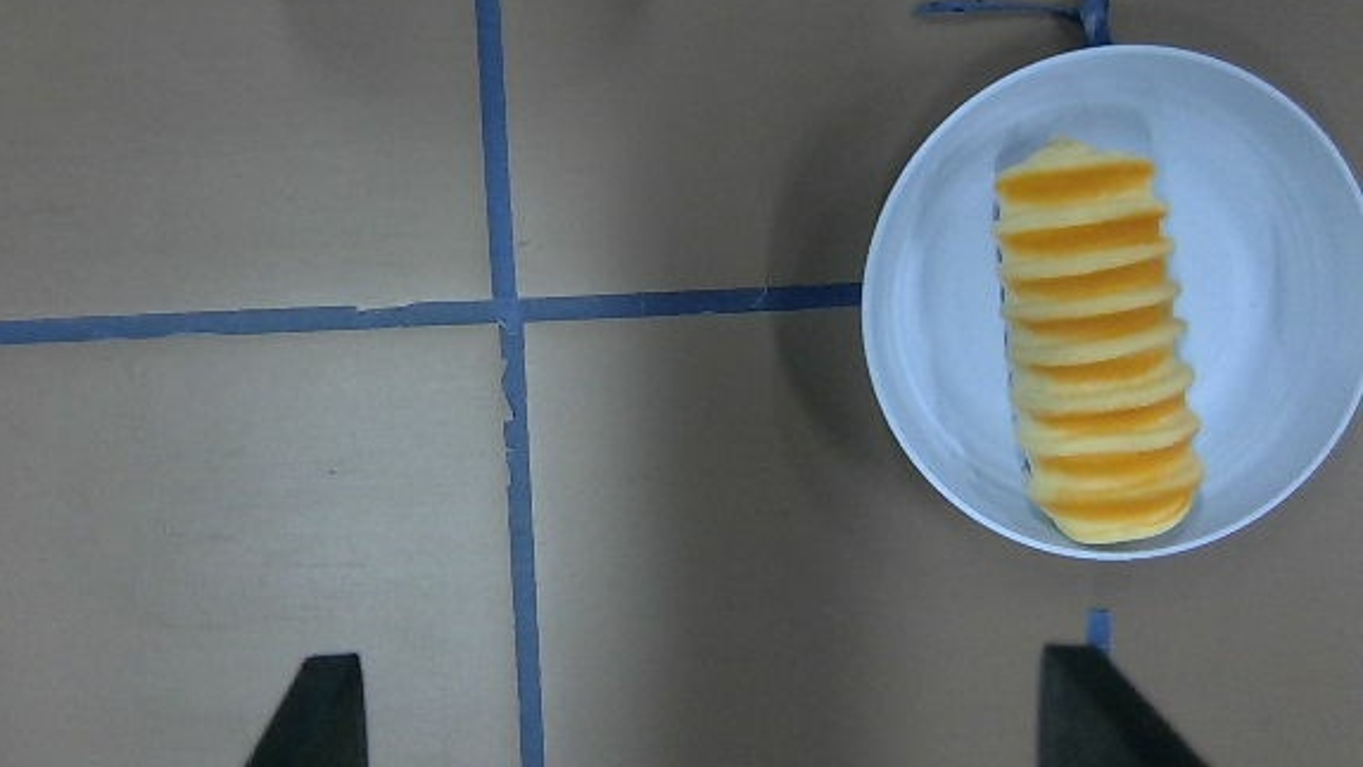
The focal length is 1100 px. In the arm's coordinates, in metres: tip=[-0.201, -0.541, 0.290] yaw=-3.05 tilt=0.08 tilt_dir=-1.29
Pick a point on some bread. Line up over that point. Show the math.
Bread: at (1107, 428)
Spot straight below the gripper: (656, 386)
Offset right in the picture ≈ 0.167 m
Offset up in the picture ≈ -0.012 m
Picture right, in the arm's axes = (cos(yaw), sin(yaw)) = (cos(-3.05), sin(-3.05)) = (-0.996, -0.091)
Picture up, in the arm's axes = (-sin(yaw), cos(yaw)) = (0.091, -0.996)
Move = offset right × picture right + offset up × picture up = 0.167 × (-0.996, -0.091) + (-0.012) × (0.091, -0.996) = (-0.167, -0.003) m
Goal = tip + move = (-0.201, -0.541) + (-0.167, -0.003) = (-0.368, -0.544) m
Length of the move = √((-0.167)² + (-0.003)²) = 0.167 m
Lined up before moving (within 0.02 m)? 0.167 ≥ 0.02, so no
